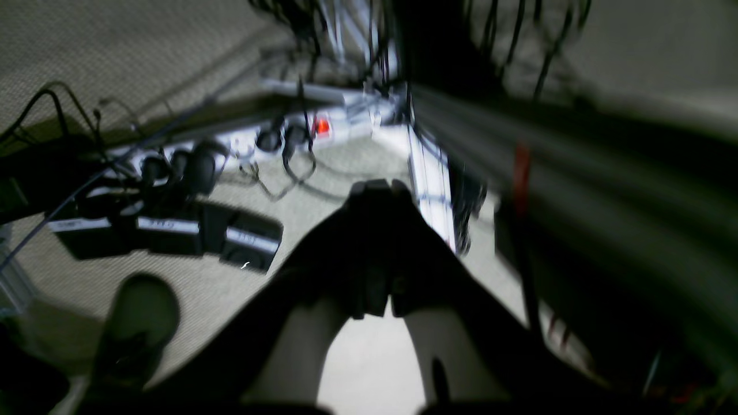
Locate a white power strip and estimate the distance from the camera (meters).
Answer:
(244,144), 0.459 meters

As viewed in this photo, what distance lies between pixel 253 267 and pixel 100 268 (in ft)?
0.97

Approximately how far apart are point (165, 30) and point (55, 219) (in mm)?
356

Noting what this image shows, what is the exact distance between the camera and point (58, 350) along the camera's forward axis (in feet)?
2.23

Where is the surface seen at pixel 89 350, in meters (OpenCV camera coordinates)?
(-0.642, 0.315, 0.692)

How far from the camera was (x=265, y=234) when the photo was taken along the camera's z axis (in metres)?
0.59

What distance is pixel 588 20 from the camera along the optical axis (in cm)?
53.1

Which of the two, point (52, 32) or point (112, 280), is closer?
point (52, 32)

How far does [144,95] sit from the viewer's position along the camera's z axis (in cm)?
48.2

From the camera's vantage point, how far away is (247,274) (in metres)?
0.65

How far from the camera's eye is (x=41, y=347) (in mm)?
672

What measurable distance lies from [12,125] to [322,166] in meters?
0.48

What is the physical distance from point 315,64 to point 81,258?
21.27 inches

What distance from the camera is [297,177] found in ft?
1.91

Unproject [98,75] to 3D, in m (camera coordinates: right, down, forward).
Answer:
(-0.417, -0.204, 0.465)

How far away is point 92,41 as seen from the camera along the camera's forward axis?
1.463 feet
